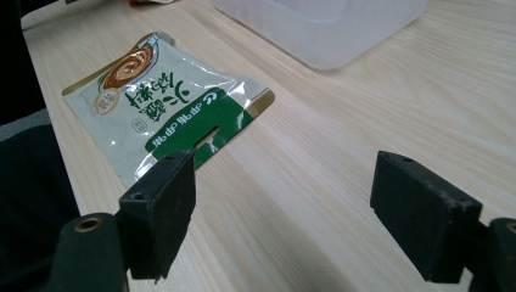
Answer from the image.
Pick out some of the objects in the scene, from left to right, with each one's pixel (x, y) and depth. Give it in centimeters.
- green and white food packet: [158, 100]; 22.5 cm
- clear plastic container: [321, 34]; 18.7 cm

